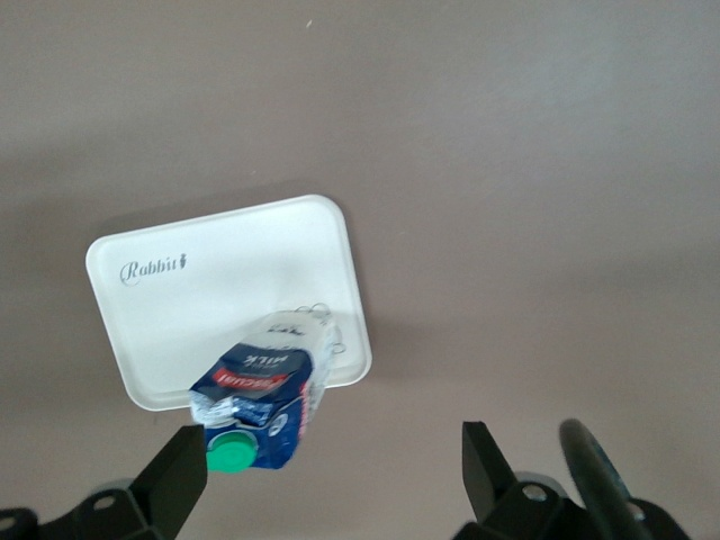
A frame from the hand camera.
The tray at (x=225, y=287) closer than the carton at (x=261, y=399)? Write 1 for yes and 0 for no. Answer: 0
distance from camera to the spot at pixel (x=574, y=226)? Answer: 44.7cm
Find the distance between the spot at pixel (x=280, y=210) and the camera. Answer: 46.3cm
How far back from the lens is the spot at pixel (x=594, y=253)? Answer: 45.1cm
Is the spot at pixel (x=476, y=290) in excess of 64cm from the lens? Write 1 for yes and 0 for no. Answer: 0
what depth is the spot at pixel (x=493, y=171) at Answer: 44.2cm
